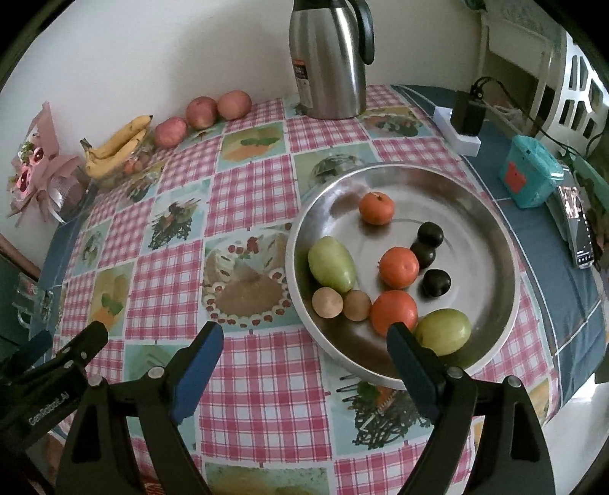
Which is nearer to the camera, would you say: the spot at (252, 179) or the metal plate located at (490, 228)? The metal plate located at (490, 228)
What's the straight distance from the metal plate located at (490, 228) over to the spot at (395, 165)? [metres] 0.129 metres
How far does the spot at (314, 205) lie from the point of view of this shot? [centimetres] 22.7 centimetres
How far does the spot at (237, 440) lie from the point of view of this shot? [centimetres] 15.7 centimetres
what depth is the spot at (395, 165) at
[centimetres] 23.3 centimetres
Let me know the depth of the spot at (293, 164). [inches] 12.1 inches
